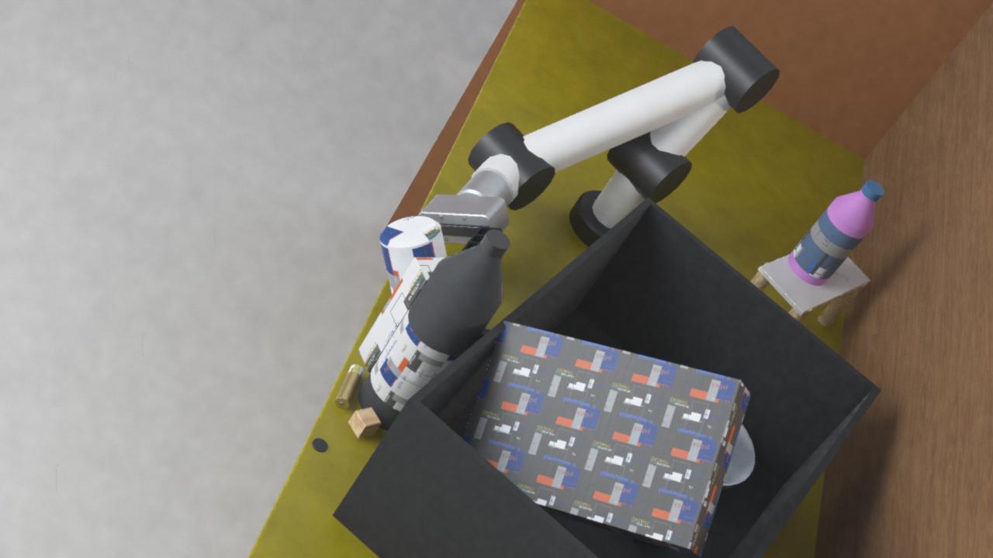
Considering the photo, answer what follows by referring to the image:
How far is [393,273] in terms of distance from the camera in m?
2.102

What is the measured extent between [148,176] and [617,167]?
1.134m

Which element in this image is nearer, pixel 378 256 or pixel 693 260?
pixel 693 260

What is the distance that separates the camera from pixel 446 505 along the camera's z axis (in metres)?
1.828

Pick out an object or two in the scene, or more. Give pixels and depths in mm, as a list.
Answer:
- bottle [437, 326]: 1939 mm

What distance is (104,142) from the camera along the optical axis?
3.204m

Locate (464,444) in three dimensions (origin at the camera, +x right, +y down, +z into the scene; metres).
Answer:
(-0.034, 0.177, 1.784)

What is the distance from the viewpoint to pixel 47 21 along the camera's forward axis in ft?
11.057

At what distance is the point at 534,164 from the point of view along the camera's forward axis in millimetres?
2318

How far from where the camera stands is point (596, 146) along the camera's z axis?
7.710 feet

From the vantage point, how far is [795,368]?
223.4cm

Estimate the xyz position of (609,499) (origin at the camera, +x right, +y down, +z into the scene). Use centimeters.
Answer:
(12.4, 24.2, 183.4)

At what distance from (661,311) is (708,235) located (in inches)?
15.06

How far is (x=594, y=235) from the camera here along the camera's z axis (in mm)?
2476

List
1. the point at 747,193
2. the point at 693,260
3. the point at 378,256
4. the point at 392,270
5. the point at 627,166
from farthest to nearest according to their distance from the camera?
1. the point at 378,256
2. the point at 747,193
3. the point at 627,166
4. the point at 693,260
5. the point at 392,270

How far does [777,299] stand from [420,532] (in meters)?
0.954

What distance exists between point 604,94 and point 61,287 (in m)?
0.999

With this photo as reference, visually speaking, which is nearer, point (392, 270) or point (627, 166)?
point (392, 270)
